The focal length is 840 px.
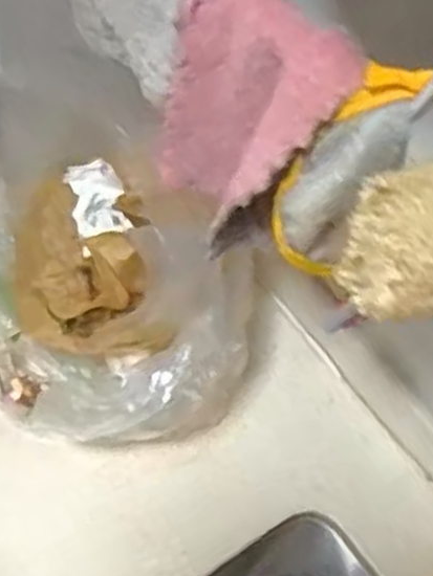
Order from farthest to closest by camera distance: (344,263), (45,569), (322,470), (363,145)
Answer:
1. (322,470)
2. (45,569)
3. (363,145)
4. (344,263)

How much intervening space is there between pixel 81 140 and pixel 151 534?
32.7 cm

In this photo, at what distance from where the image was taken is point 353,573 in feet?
2.244

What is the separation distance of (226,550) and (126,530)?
8.0cm

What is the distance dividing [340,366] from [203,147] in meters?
0.309

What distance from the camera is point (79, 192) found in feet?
2.389

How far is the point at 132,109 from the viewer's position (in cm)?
68.9

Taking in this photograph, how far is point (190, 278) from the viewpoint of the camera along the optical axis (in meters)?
0.626

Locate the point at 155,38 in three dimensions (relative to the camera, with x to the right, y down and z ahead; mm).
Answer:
(-33, -136, 455)

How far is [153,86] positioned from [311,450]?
35.8 centimetres

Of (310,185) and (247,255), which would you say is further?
(247,255)

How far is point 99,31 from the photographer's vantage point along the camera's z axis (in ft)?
1.729

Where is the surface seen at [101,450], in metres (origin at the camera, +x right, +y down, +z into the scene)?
(-0.094, 0.132, 0.671)

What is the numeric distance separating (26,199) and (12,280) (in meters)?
0.081

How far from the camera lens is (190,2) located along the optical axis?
41.1 cm

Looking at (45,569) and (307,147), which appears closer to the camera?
(307,147)

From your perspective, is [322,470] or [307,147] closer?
[307,147]

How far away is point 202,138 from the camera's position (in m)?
0.474

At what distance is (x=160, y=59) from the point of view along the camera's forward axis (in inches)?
18.16

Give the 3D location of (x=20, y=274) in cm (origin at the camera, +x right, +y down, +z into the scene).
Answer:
(-16.3, -1.1, 68.5)

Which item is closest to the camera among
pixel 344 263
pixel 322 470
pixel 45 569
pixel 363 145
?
pixel 344 263

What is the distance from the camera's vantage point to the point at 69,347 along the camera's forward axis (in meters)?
0.665

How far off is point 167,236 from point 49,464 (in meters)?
0.207
